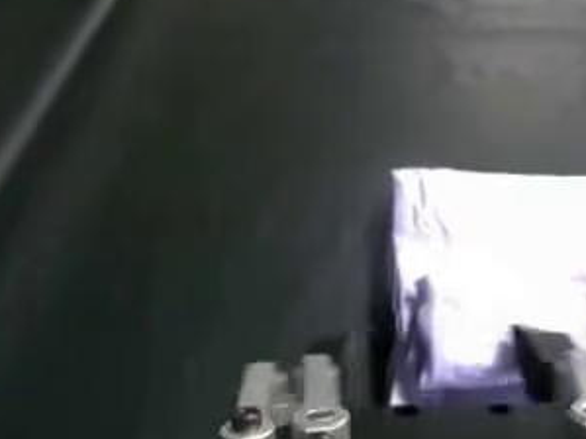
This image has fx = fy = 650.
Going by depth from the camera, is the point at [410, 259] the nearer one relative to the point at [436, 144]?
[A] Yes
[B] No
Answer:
A
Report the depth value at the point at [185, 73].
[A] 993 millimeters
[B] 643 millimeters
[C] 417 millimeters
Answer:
C
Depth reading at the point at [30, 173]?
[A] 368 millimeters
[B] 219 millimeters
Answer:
A
